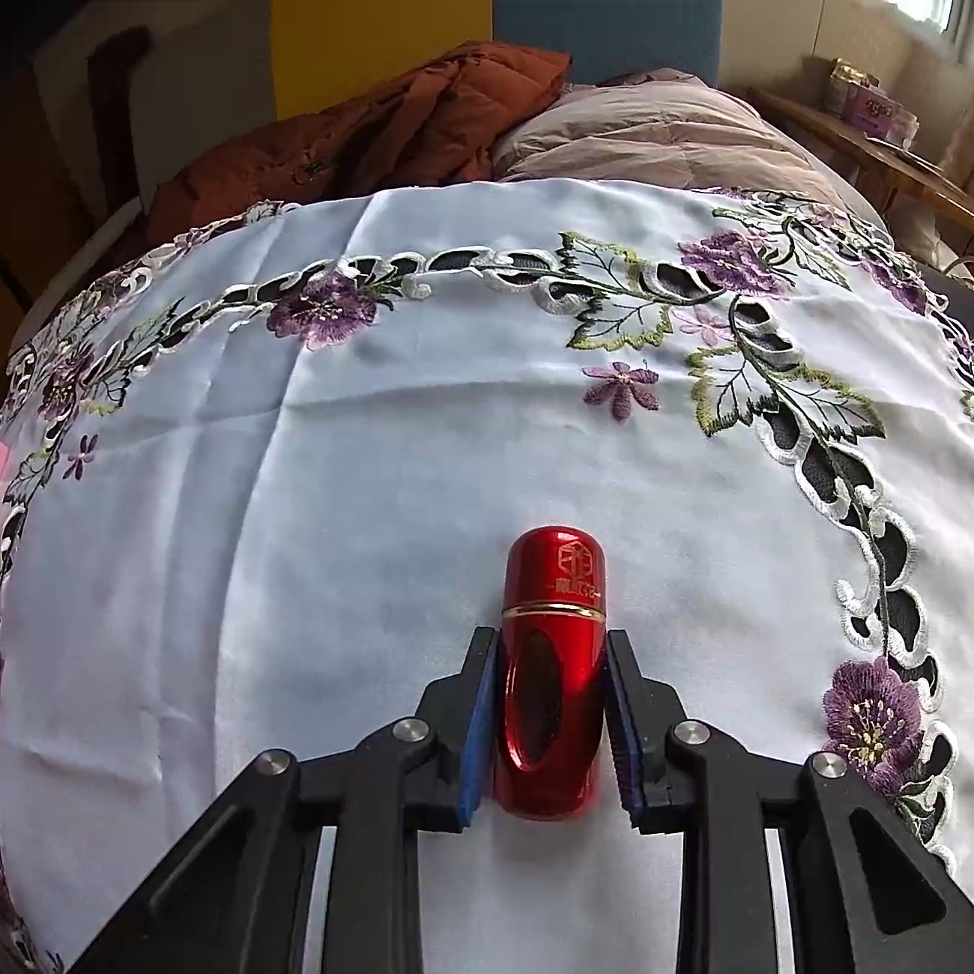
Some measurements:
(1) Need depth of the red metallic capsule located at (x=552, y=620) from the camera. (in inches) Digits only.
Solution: 4.2
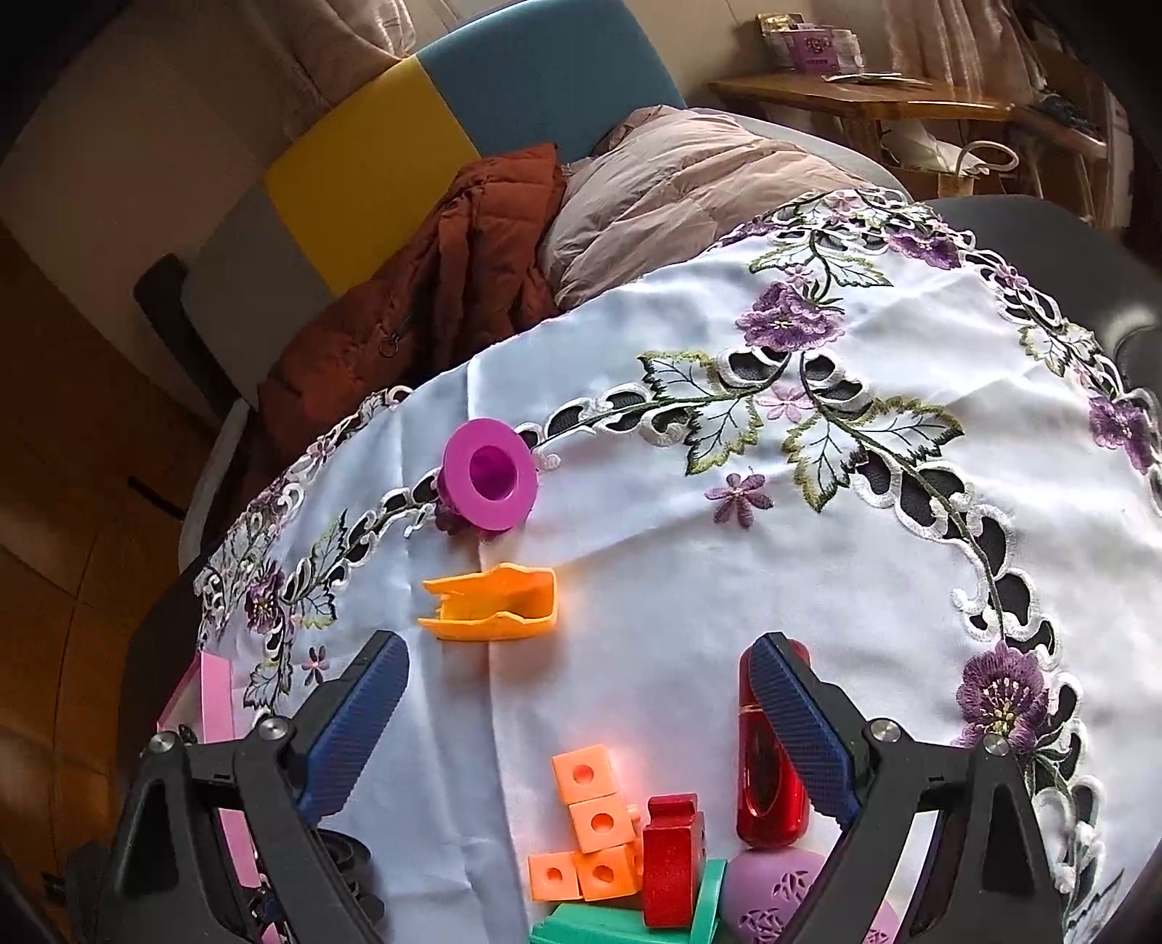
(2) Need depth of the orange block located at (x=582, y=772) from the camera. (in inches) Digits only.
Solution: 5.5
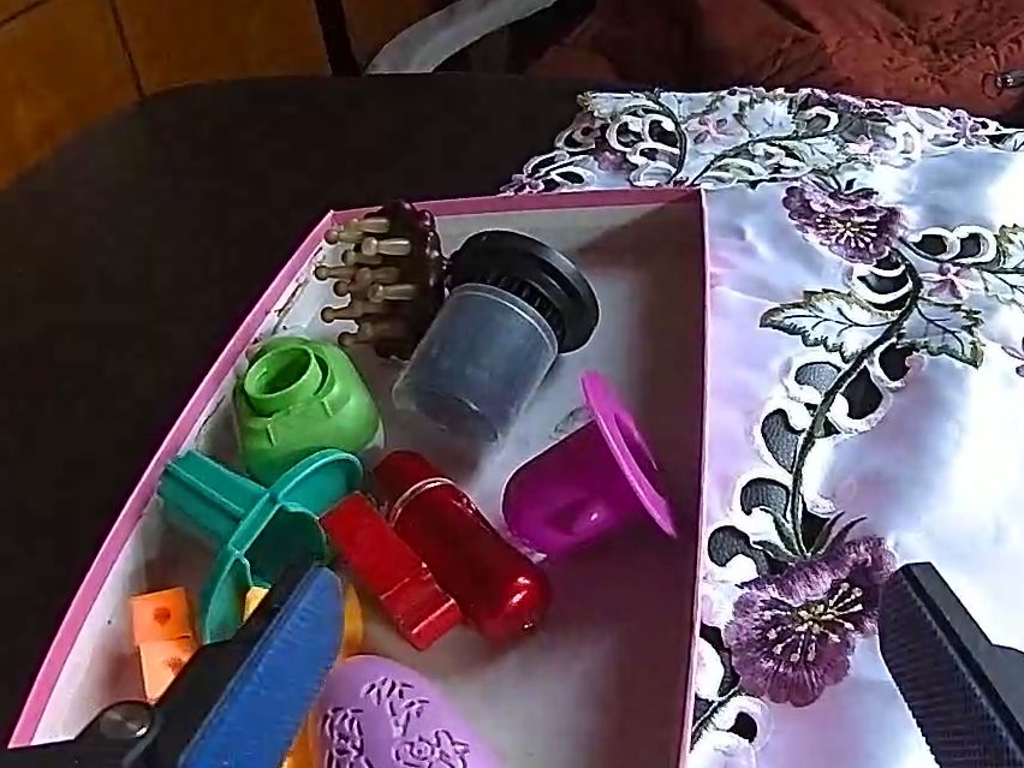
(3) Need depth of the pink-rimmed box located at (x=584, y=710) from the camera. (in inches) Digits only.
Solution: 7.1
